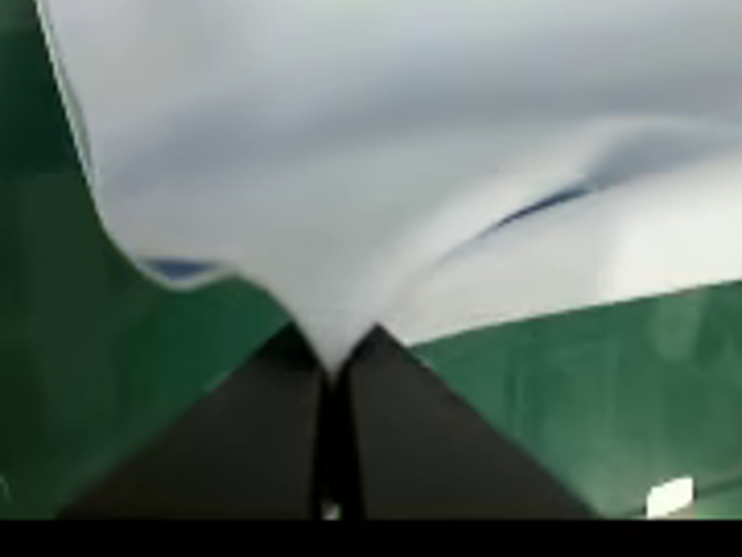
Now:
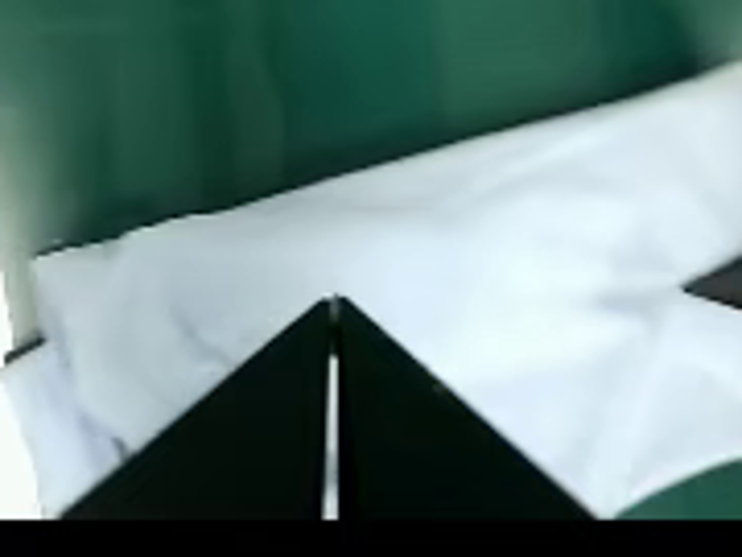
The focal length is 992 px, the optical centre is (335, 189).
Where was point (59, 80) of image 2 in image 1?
out of view
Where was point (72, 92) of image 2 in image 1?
out of view
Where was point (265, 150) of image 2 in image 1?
out of view
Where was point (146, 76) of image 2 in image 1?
out of view
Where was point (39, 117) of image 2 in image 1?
out of view
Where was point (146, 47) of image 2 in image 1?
out of view
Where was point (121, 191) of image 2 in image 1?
out of view
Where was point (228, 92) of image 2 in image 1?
out of view
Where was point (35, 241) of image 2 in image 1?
out of view
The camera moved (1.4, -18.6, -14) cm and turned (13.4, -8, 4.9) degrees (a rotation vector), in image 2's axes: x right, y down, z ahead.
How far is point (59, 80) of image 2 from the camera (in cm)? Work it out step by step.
Same point in image 1: out of view, so can't triangulate
Depth ≈ 41.3 cm
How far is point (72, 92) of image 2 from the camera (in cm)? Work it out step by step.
Same point in image 1: out of view, so can't triangulate
Depth ≈ 41.4 cm
